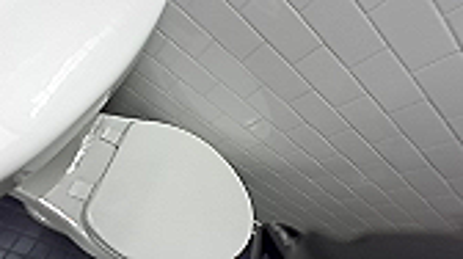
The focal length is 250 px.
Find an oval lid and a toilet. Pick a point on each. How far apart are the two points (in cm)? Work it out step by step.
Oval lid: at (169, 208), depth ≈ 60.0 cm
Toilet: at (119, 180), depth ≈ 55.3 cm
Difference across the image ≈ 12.5 cm
Depth difference = 60.0 - 55.3 = 4.7 cm
Distance = sqrt(difference across the image^2 + depth difference^2) = sqrt(12.5^2 + 4.7^2) = 13.4 cm
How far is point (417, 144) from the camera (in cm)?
60.4
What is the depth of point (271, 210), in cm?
110.5
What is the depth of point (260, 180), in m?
0.927
